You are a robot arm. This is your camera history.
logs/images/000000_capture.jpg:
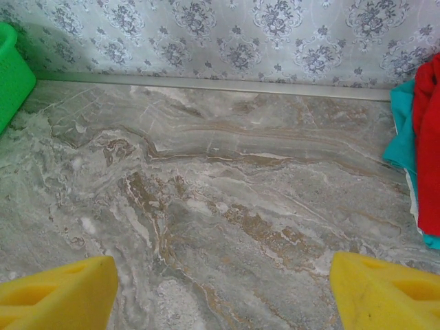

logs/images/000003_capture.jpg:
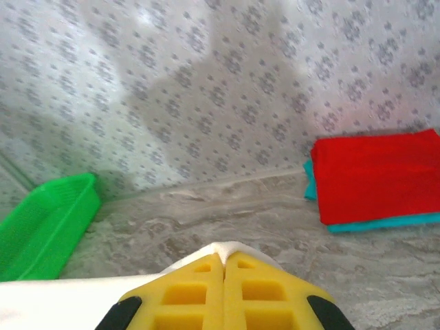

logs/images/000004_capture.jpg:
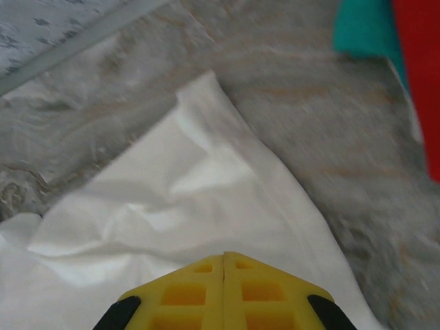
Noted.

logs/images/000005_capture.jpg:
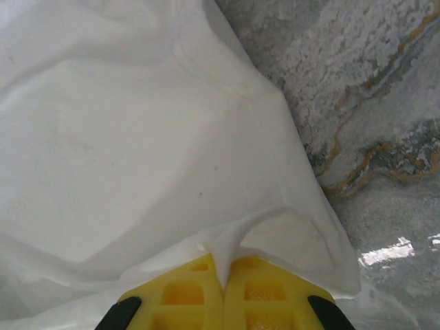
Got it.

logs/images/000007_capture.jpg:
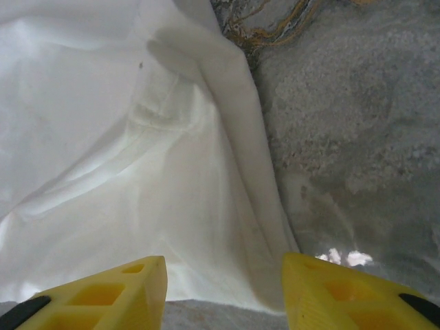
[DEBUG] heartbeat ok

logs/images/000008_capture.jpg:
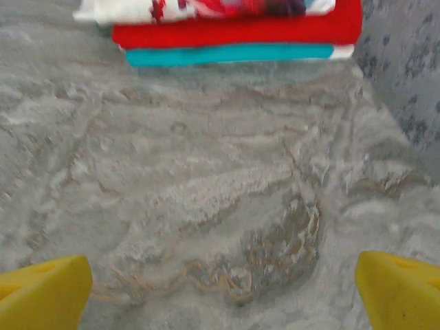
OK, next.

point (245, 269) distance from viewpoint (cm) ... 19
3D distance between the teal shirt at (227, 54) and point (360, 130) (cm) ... 15
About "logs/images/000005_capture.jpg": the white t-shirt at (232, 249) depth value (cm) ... 9
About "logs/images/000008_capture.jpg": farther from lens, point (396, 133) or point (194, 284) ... point (396, 133)
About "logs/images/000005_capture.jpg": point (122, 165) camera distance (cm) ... 20
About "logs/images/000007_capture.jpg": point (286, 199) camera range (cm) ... 11
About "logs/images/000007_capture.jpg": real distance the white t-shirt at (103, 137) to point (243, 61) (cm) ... 9
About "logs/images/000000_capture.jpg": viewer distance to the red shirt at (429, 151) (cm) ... 29
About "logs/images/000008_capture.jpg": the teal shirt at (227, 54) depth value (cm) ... 27
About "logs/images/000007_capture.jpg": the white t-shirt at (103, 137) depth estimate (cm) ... 15
